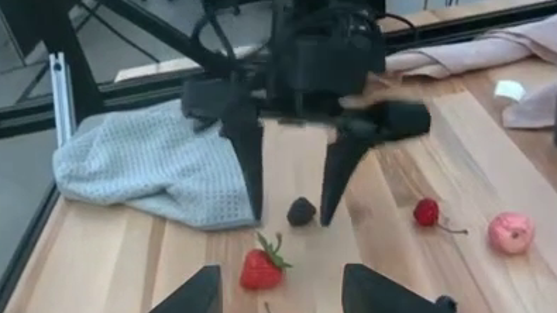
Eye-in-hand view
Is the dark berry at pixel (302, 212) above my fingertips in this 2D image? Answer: Yes.
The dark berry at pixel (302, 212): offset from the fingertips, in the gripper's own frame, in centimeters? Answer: The fingertips will meet the dark berry at pixel (302, 212) after a gripper-frame move of 4.4 cm to the right, 9.6 cm down and 28.8 cm forward.
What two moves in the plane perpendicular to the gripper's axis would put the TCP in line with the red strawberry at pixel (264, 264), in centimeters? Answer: It's 0.8 cm to the right and 11.5 cm down in the gripper's frame.
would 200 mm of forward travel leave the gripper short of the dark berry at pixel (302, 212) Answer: yes
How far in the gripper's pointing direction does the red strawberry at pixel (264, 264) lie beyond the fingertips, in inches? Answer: Close to 8.9 in.
